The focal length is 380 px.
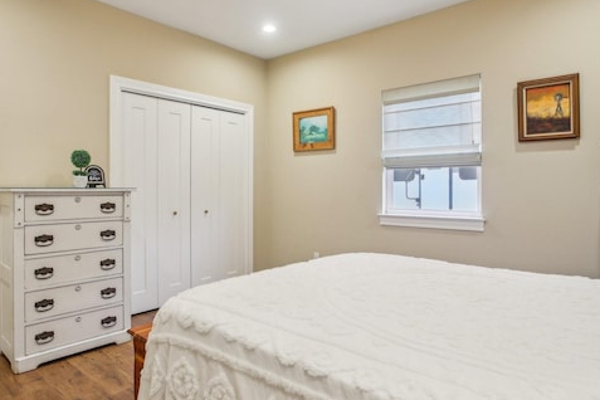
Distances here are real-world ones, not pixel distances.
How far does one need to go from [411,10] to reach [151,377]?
3.29 m

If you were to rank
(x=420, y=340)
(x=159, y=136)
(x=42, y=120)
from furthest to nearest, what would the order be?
(x=159, y=136)
(x=42, y=120)
(x=420, y=340)

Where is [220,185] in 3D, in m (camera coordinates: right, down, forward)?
(-0.84, -0.15, 4.02)

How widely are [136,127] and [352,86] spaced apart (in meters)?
2.05

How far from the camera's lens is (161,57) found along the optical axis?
3.43 metres

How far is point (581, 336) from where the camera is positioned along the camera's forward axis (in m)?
1.12

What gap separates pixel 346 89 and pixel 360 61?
29 centimetres

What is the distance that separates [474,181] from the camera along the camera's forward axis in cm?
320

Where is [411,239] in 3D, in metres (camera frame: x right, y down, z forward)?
(0.98, 0.35, 3.44)

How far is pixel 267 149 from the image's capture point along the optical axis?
4.44m

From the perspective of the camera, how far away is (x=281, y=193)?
4.34 m

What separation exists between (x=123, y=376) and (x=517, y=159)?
3.07 metres

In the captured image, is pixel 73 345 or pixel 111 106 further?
pixel 111 106

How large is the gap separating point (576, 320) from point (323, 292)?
32.3 inches

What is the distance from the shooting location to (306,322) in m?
1.18

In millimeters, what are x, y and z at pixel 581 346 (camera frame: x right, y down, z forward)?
(734, 382, 1044)

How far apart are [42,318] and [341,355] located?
7.40 ft

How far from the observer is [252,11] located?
127 inches

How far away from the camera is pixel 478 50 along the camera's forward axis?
3094 mm

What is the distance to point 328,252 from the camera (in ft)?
12.9

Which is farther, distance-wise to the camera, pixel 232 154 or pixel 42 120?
pixel 232 154

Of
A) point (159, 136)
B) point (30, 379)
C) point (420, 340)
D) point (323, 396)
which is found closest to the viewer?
point (323, 396)

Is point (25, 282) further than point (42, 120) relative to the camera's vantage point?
No
